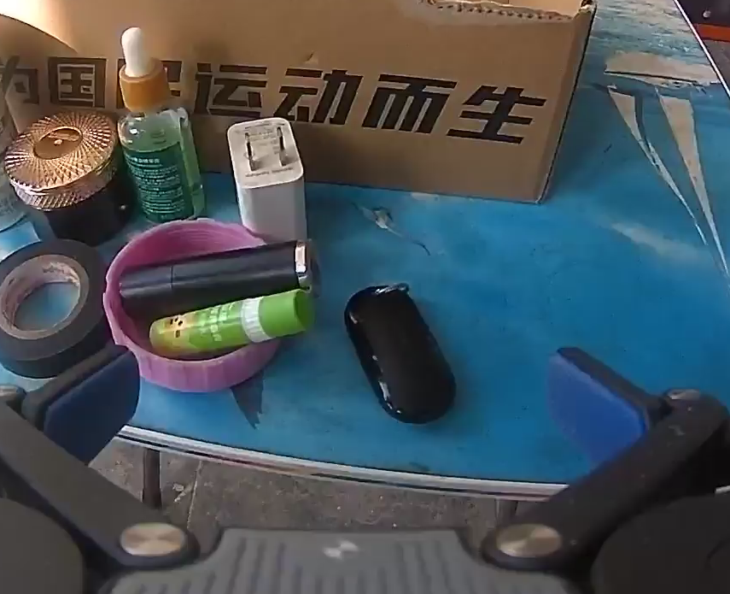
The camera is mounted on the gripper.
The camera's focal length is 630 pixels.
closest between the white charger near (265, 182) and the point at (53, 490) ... point at (53, 490)
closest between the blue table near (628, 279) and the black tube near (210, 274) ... black tube
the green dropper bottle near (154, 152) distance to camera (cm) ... 26.1
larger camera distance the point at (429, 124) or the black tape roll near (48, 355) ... point at (429, 124)
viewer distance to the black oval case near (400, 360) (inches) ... 9.6
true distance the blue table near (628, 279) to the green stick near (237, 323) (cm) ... 18.2
